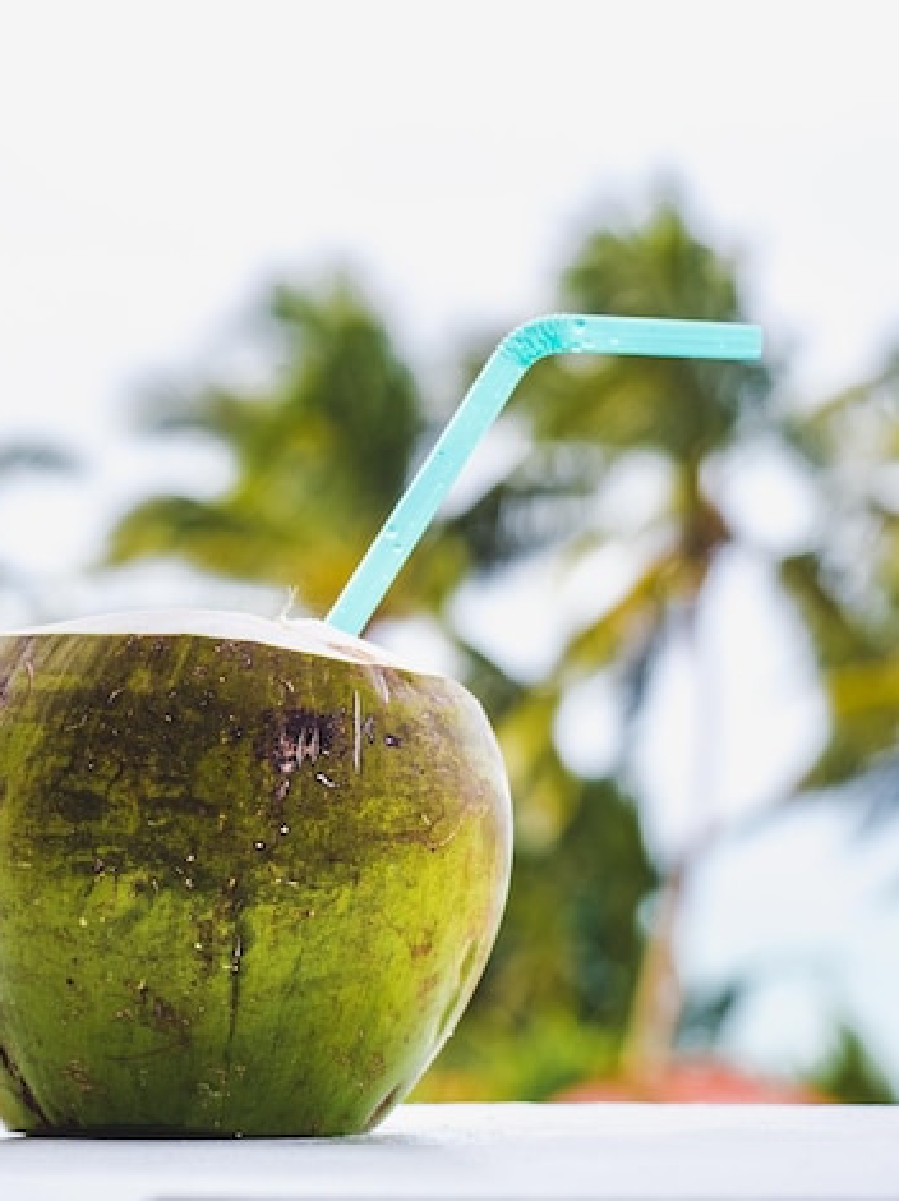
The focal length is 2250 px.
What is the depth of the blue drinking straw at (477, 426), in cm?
166.8
